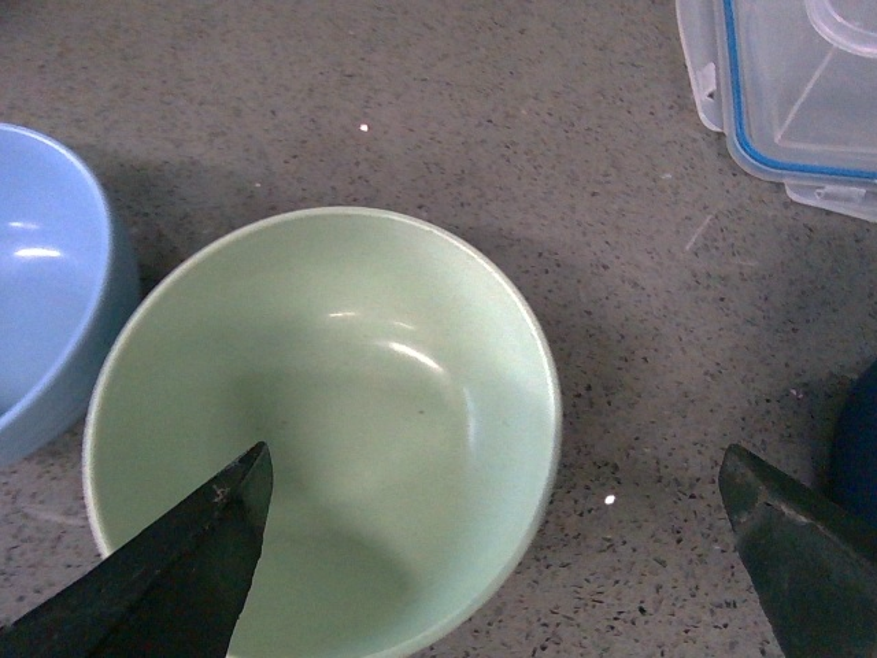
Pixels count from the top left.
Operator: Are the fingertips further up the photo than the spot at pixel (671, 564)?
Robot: yep
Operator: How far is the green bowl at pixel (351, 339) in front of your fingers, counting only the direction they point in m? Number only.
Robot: 0.103
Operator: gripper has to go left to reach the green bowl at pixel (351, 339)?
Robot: yep
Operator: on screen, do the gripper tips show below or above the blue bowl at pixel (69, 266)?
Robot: below
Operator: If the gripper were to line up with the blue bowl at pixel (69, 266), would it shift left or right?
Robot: left
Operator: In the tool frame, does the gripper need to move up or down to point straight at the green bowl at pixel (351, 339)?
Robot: down
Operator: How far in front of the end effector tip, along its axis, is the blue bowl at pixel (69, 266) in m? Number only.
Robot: 0.137
